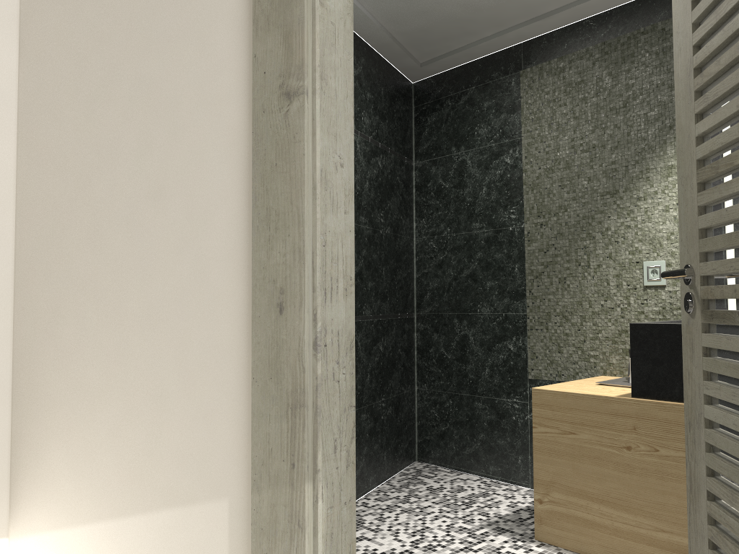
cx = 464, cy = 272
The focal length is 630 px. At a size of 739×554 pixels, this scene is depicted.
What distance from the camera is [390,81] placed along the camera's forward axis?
14.2 feet

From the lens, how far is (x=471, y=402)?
4.23 m

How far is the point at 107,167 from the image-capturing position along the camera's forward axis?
1.59 metres

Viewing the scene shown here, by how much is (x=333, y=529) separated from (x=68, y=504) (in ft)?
2.71

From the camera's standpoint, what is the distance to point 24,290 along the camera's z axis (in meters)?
1.74

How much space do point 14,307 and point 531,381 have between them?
2.77m

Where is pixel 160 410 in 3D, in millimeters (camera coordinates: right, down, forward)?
(-707, 322, 1467)

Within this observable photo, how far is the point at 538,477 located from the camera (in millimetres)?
3039

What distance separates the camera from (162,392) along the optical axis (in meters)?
1.47

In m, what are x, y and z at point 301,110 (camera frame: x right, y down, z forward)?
(-0.33, -0.33, 1.29)

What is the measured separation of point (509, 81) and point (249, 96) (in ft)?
9.63

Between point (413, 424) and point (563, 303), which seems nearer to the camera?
point (563, 303)

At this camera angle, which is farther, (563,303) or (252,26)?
(563,303)

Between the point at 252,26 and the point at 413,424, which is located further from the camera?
the point at 413,424

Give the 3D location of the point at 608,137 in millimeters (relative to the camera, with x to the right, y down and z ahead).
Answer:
(815, -760, 3550)

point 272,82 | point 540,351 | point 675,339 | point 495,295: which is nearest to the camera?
point 272,82

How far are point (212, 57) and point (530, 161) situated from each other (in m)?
2.70

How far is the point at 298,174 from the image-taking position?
1.28 m

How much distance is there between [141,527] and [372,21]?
3.03m

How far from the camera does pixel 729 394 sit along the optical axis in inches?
63.1

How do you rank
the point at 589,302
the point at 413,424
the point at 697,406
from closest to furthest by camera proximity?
the point at 697,406 < the point at 589,302 < the point at 413,424

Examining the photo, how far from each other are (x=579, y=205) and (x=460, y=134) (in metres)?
1.14

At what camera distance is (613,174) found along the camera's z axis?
11.6 feet
